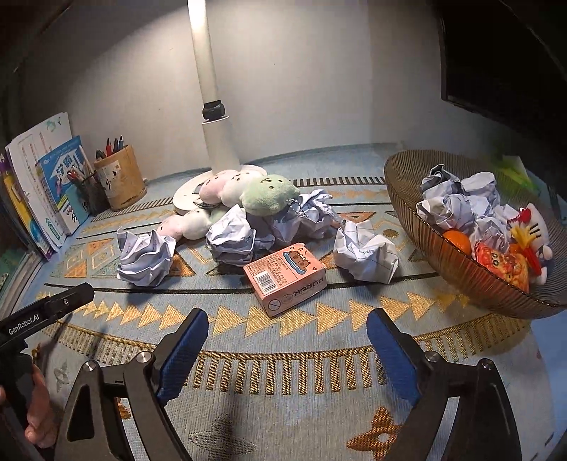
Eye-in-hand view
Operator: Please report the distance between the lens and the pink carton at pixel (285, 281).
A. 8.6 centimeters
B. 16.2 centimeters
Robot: B
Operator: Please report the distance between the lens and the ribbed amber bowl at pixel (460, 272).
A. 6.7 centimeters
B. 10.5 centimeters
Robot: B
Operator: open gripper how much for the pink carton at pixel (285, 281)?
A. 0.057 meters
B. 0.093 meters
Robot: A
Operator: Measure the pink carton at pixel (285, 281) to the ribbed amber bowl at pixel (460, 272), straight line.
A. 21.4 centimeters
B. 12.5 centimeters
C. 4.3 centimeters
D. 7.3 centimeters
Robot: B
